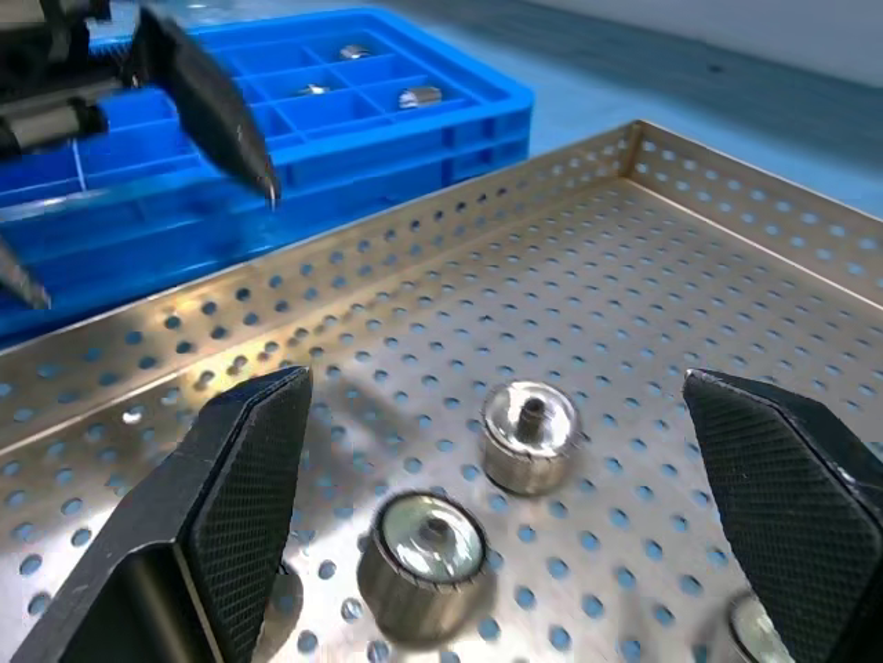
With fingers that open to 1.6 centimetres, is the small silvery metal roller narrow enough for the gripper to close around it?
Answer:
No
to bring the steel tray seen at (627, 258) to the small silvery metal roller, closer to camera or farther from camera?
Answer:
Closer
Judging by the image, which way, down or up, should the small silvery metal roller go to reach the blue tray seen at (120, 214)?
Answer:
Up
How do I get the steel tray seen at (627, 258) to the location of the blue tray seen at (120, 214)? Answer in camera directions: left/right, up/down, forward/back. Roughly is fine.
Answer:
Left: 24 centimetres, then up: 1 centimetre, then back: 7 centimetres
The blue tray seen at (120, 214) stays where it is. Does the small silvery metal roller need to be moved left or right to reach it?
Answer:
Left
